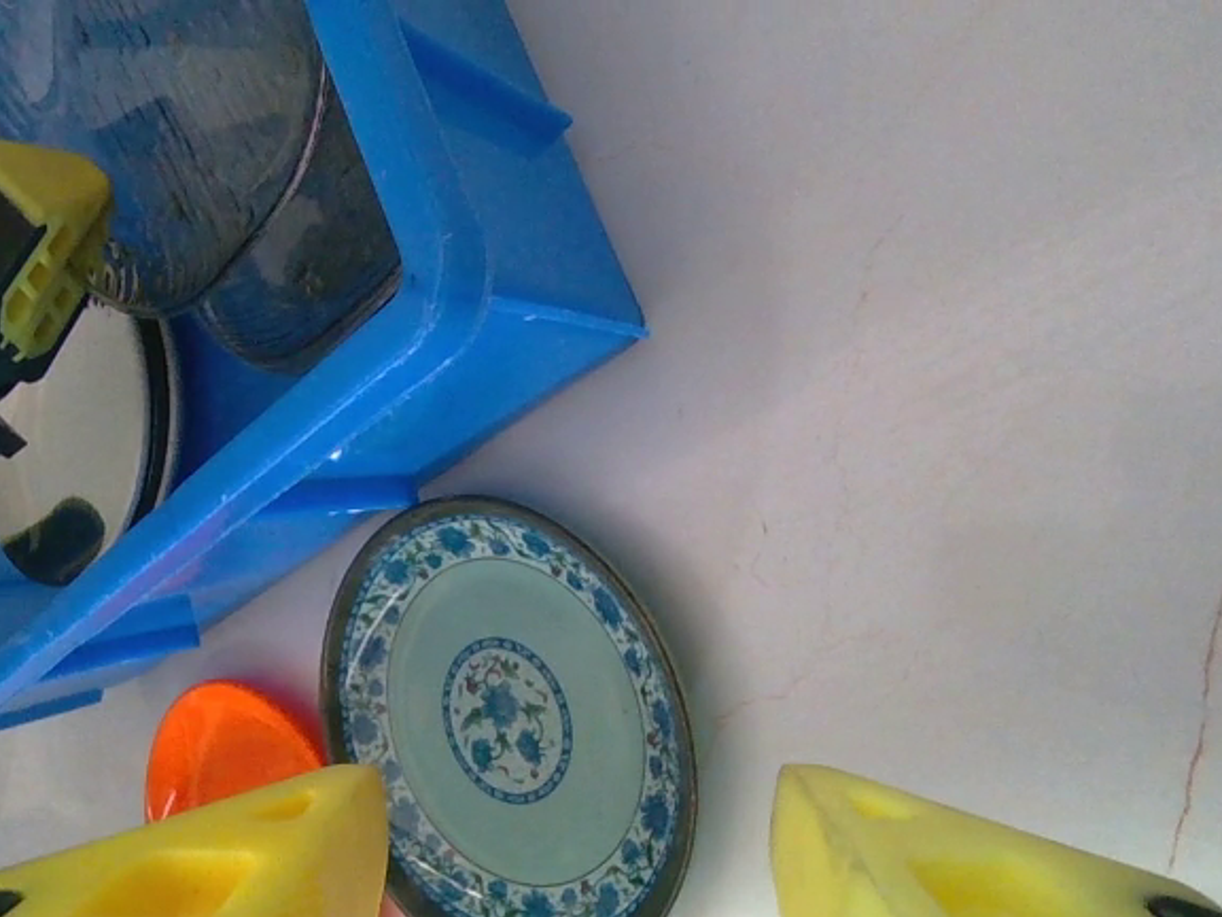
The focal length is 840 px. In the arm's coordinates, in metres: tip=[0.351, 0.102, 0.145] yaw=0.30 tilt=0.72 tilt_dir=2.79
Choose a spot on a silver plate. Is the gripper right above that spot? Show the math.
Silver plate: pixel (75, 457)
Spot straight below the gripper: (890, 627)
Gap right in the picture ~ -0.353 m
Gap up in the picture ~ 0.040 m
Picture right, in the arm's axes = (cos(yaw), sin(yaw)) = (cos(0.30), sin(0.30)) = (0.955, 0.296)
Picture up, in the arm's axes = (-sin(yaw), cos(yaw)) = (-0.296, 0.955)
Move = gap right * picture right + gap up * picture up = -0.353 * (0.955, 0.296) + 0.040 * (-0.296, 0.955) = (-0.349, -0.066) m
Goal = tip + move = (0.351, 0.102) + (-0.349, -0.066) = (0.002, 0.036) m
Distance to move = sqrt((-0.349)**2 + (-0.066)**2) = 0.355 m
Lined up (within 0.02 m)? 0.355 >= 0.02, so no
